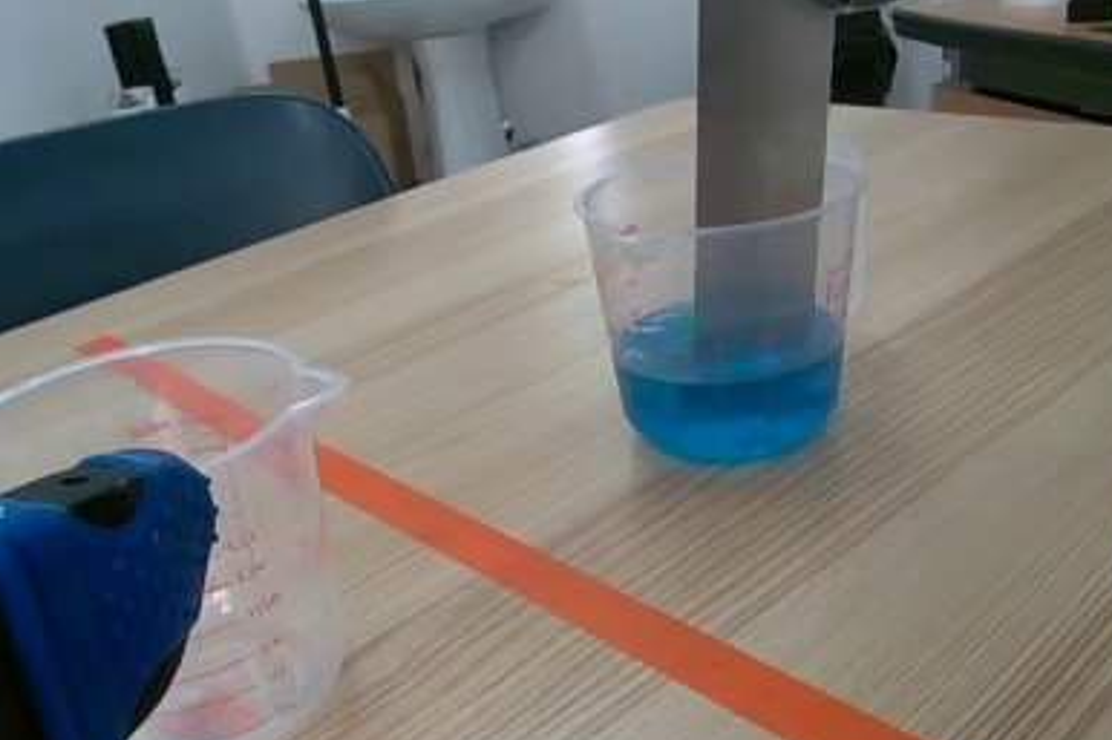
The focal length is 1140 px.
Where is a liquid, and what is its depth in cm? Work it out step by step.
Pixel: (738, 407)
Edge pixels: (622, 381), (840, 390)
Span in pixels = sqrt((840 - 622)**2 + (390 - 381)**2) = 218 px
Physical span ~ 7.4 cm
Depth = focal length * physical span / span in pixels = 1140 * 7.4 / 218 = 38.7 cm
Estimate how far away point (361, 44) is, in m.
2.482
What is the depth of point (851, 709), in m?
0.276
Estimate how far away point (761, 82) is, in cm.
34.6
